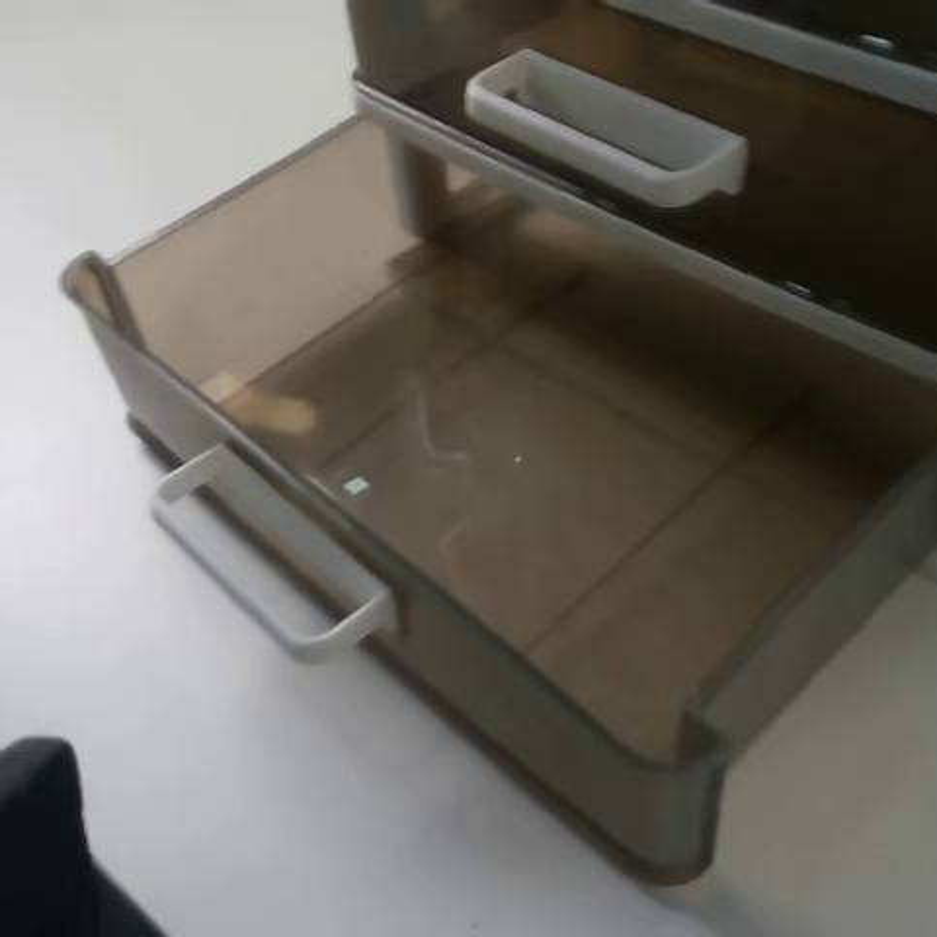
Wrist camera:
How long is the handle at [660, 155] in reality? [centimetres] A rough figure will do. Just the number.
10

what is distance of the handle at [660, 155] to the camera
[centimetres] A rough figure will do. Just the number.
41

